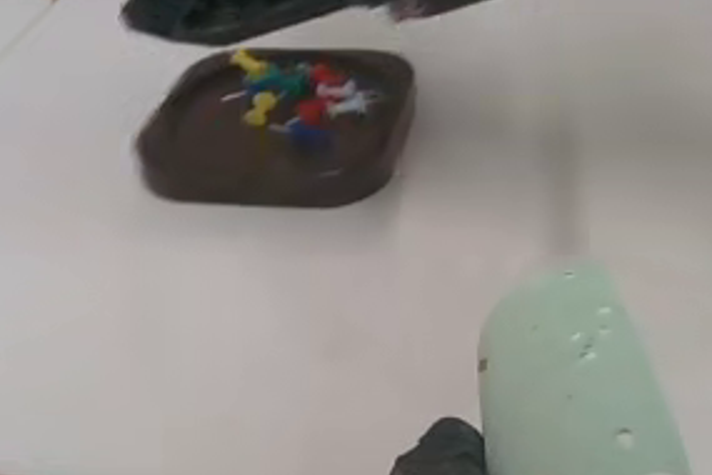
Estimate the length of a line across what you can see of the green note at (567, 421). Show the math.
Actual size ≈ 1.6 cm
Edge pixels: (486, 448), (662, 390)
Size in pixels = √((662 - 486)² + (448 - 390)²) = 185 px
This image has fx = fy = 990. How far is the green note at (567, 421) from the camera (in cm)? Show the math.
Distance = focal length · actual size / size in pixels = 990 · 1.6 / 185 = 8.6 cm
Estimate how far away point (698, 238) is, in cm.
30.1
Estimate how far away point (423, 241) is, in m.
0.31
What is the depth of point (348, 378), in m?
0.26
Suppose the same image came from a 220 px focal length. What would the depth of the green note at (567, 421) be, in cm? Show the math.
Distance = focal length · actual size / size in pixels = 220 · 1.6 / 185 = 1.9 cm
